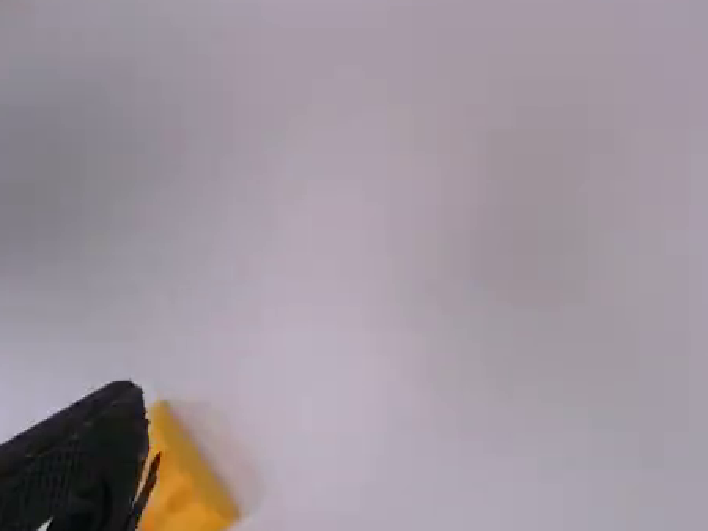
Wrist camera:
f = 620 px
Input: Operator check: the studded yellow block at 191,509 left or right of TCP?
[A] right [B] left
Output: [B] left
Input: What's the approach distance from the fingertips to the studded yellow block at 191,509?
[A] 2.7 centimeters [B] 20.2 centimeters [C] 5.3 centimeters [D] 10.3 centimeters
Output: [D] 10.3 centimeters
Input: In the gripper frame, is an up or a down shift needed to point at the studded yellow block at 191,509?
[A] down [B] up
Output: [A] down
